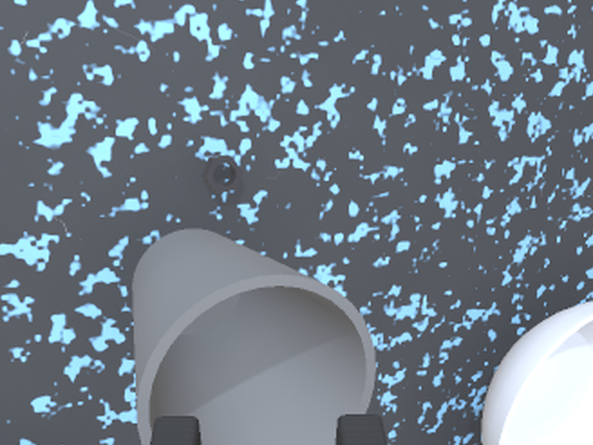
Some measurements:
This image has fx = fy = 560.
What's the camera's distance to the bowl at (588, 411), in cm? 32.7 cm.
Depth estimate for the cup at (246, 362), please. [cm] 20.2 cm.
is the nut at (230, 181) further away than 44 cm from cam No.
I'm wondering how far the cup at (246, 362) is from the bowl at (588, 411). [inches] 9.1 in.
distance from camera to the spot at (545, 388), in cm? 31.4 cm.
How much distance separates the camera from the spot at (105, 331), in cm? 21.3 cm.
